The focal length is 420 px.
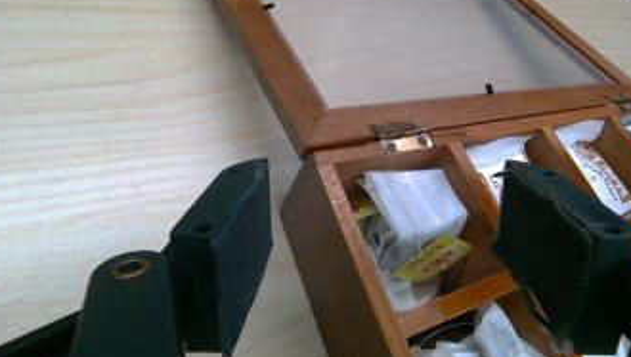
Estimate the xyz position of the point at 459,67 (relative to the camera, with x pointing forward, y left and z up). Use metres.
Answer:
(0.282, -0.101, 0.078)

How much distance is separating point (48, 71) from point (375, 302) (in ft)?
0.57

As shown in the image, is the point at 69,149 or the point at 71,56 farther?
the point at 71,56

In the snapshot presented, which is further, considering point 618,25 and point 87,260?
point 618,25

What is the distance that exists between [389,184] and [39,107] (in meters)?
0.15

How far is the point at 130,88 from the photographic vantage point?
0.662ft

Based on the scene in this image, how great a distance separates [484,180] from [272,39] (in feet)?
0.39

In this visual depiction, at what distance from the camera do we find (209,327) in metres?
0.07

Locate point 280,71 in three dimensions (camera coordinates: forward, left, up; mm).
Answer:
(179, 15, 46)

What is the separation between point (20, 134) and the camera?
0.577 feet

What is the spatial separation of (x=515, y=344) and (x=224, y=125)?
157 mm

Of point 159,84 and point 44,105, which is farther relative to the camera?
point 159,84

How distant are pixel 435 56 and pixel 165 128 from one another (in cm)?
18.5

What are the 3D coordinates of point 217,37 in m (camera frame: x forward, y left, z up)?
(0.235, 0.054, 0.079)

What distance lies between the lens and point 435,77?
26.8 cm

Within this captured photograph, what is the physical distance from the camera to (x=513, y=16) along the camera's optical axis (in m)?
0.33

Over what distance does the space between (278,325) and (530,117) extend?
0.514 feet

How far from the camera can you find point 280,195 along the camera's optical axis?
19.6 centimetres

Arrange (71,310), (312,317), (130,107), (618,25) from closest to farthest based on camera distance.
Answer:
1. (71,310)
2. (312,317)
3. (130,107)
4. (618,25)

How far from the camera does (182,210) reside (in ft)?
0.59

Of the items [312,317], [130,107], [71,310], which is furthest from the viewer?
[130,107]

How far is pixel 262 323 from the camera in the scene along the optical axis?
16.6 cm

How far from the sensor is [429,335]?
14.2 centimetres
